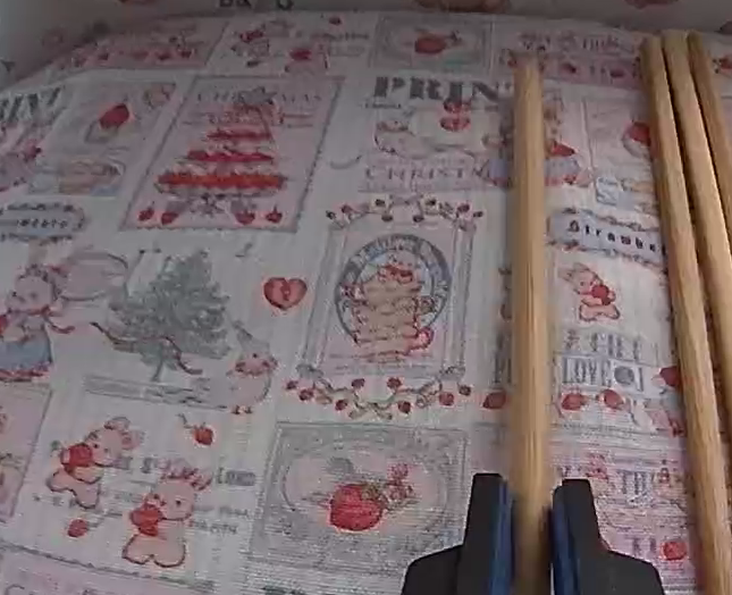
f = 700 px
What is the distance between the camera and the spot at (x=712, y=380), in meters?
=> Approx. 0.145 m
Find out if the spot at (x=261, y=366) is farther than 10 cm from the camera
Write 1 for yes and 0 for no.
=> 1
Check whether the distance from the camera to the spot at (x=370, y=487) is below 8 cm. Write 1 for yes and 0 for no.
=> 0
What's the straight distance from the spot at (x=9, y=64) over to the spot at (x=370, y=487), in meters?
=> Approx. 0.243 m
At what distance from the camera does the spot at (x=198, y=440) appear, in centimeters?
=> Approx. 15.0 cm
